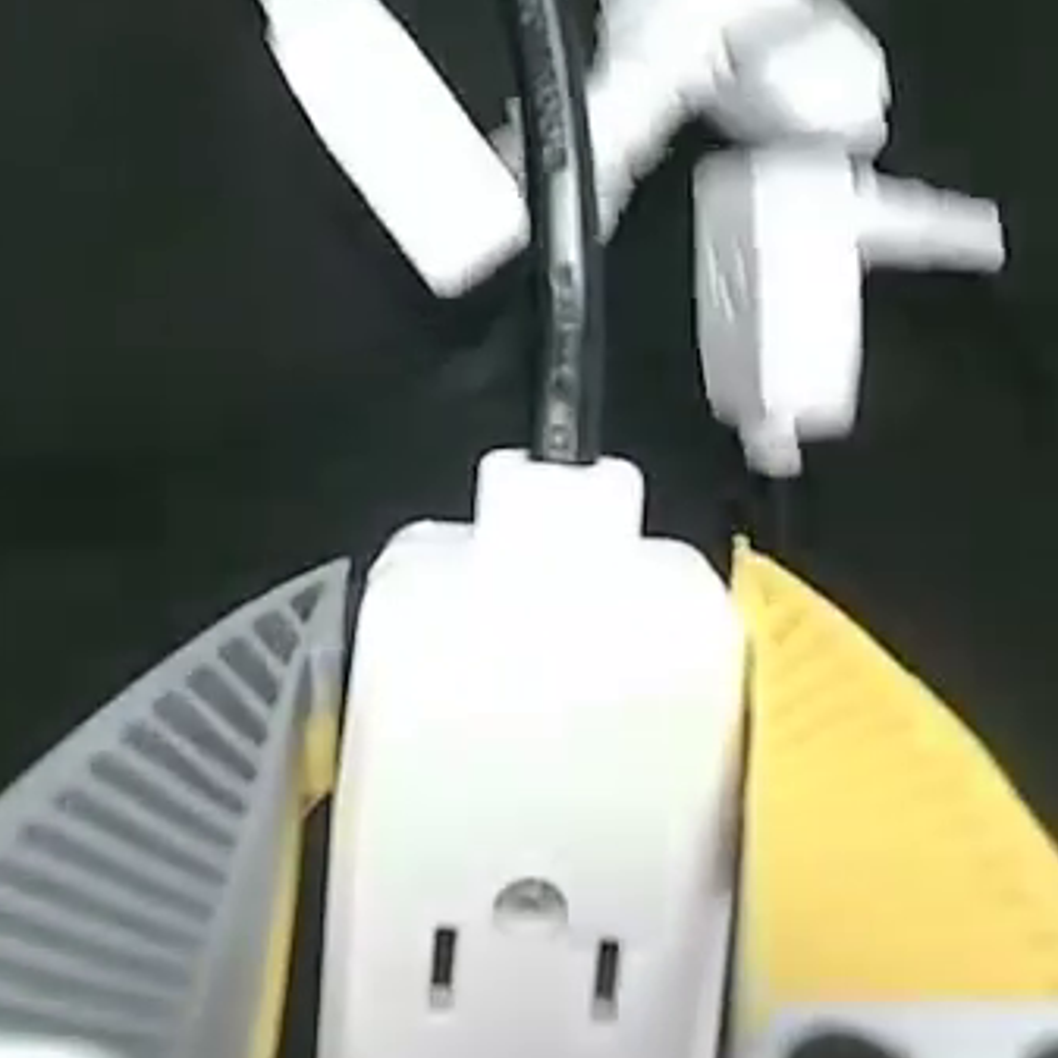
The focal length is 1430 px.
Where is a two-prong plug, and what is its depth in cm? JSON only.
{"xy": [786, 290], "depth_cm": 27.3}
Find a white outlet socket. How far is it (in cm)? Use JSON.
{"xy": [535, 852], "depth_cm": 10.8}
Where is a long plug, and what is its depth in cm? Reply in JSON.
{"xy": [400, 158], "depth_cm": 24.5}
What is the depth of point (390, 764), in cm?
10.8
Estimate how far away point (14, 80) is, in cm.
24.2
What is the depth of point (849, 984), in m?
0.08
